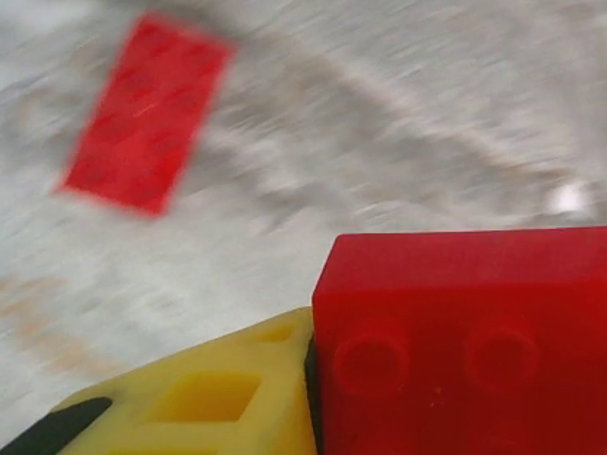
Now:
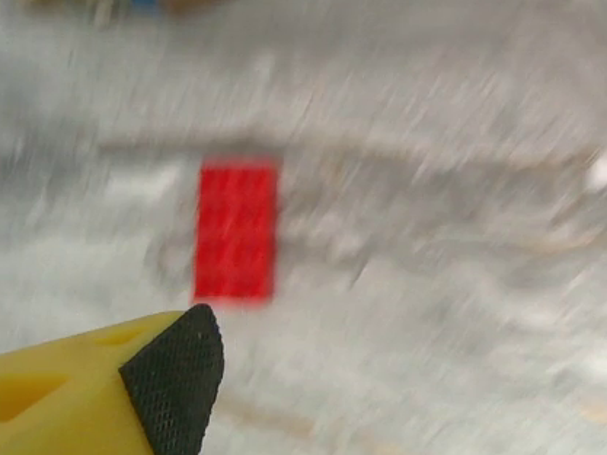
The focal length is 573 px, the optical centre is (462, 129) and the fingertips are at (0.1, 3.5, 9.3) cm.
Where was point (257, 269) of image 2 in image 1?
[159, 171]
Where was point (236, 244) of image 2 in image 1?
[146, 130]
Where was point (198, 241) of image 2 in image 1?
[98, 108]
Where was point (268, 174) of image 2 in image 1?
[218, 61]
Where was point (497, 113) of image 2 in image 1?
[489, 99]
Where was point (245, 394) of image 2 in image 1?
[71, 325]
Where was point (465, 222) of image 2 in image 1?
[418, 202]
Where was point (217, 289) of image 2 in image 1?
[98, 179]
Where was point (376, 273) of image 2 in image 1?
[302, 226]
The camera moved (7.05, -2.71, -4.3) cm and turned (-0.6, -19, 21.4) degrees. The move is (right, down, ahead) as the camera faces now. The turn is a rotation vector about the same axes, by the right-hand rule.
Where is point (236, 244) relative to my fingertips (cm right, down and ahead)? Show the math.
Match in image 1: (146, 130)
Lens distortion: small
Without the rotation = (146, 130) rotated by (0.6, 19, -21.4) degrees = (377, 194)
Parallax in x = 377 - 236 = 141 px
Pixels from centre = 377 - 462 = -85 px
Depth = (focal length * move right - pixels from centre * move ahead) / parallax = (573 * 7.05 - (-85) * (-4.3)) / 141 = (4039.65 - 365.5) / 141 = 3674.15 / 141 = 26.1 cm
Right of the camera = (x - centre x) * depth / focal length = (236 - 462) * 26.1 / 573 = -10.3 cm
Down from the camera = (y - centre y) * depth / focal length = (244 - 129) * 26.1 / 573 = 5.2 cm
From the fingertips = (right, down, depth) - fingertips = (-10.3, 5.2, 26.1) - (0.1, 3.5, 9.3) = (-10.4, 1.7, 16.8) cm
Between the fingers? no
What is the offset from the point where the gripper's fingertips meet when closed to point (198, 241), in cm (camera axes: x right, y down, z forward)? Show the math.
Match in image 1: (98, 108)
Lens distortion: small
Without the rotation = (98, 108) rotated by (0.6, 19, -21.4) degrees = (335, 190)
Parallax in x = 335 - 198 = 137 px
Pixels from centre = 335 - 462 = -127 px
Depth = (focal length * move right - pixels from centre * move ahead) / parallax = (573 * 7.05 - (-127) * (-4.3)) / 137 = (4039.65 - 546.1) / 137 = 3493.55 / 137 = 25.5 cm
Right of the camera ~ -11.9 cm
Down from the camera ~ 5.0 cm
From the fingertips = (right, down, depth) - fingertips = (-11.9, 5.0, 25.5) - (0.1, 3.5, 9.3) = (-12.0, 1.5, 16.2) cm
Between the fingers? no
